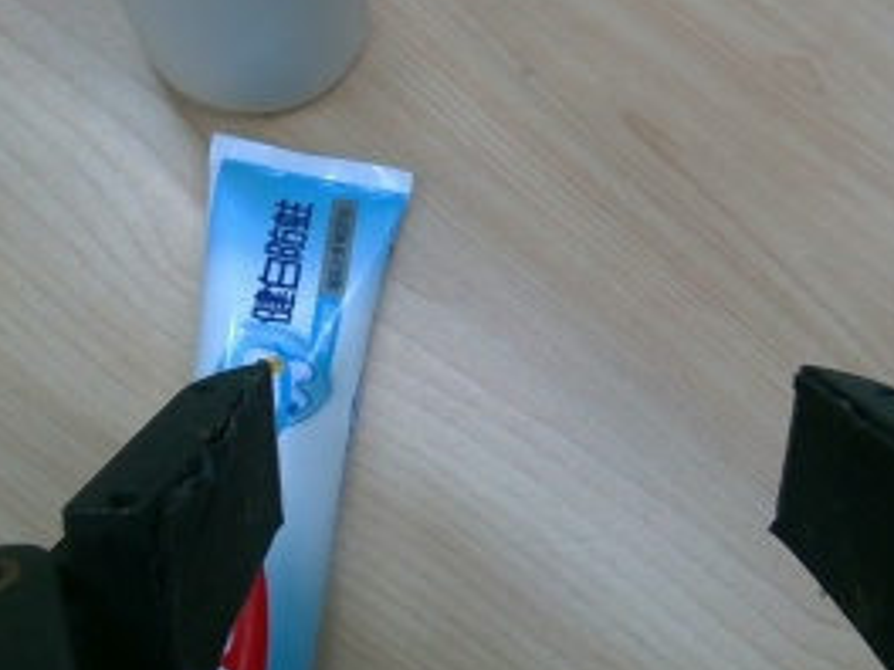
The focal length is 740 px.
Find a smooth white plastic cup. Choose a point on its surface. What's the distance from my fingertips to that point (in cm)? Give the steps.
Where the fingertips would meet: pixel (524, 404), depth: about 11.2 cm
Smooth white plastic cup: pixel (248, 21), depth: about 17.7 cm
Ahead = object depth - fingertip depth = 17.7 - 11.2 = 6.5 cm
Right of the fingertips: about -6.1 cm
Down from the fingertips: about -8.9 cm
Total distance = sqrt(ahead^2 + right^2 + down^2) = sqrt(6.5^2 + (-6.1)^2 + (-8.9)^2) = 12.6 cm
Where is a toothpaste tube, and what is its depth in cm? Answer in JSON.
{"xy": [306, 211], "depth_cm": 20.8}
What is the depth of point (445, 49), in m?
0.238
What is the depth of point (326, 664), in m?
0.199
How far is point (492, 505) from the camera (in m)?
0.214
